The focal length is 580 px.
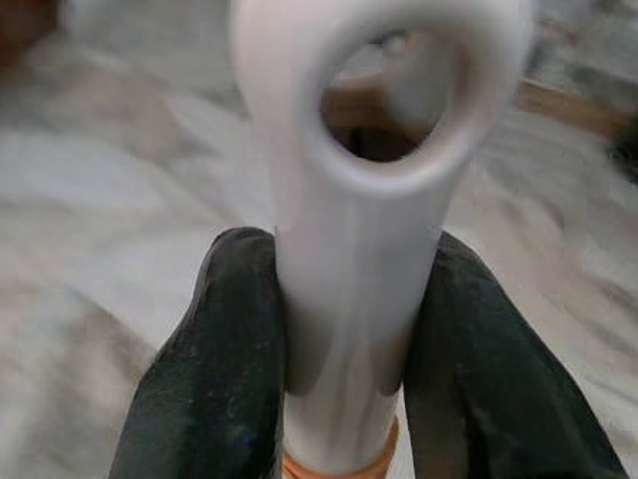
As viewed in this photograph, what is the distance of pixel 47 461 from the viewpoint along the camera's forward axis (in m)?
0.811

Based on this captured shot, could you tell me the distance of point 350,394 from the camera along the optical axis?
0.291 feet

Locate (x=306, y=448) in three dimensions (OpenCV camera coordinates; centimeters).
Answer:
(-0.2, 3.6, 10.0)

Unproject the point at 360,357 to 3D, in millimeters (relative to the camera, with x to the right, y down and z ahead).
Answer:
(6, 17, 82)

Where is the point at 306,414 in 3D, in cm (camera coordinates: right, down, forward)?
(-0.2, 2.8, 9.4)

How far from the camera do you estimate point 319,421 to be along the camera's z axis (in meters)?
0.095

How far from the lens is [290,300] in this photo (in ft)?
0.256

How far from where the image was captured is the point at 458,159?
0.214 feet

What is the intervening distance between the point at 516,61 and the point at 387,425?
64mm

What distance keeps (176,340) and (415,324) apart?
0.110 ft

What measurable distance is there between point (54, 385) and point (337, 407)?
2.995 feet

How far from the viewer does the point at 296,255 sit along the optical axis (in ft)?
0.237

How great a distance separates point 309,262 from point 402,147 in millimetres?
18

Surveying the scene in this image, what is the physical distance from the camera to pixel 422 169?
6.4 cm

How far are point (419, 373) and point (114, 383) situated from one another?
36.55 inches

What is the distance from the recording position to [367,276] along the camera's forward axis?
0.071 metres

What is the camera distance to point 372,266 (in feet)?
0.230
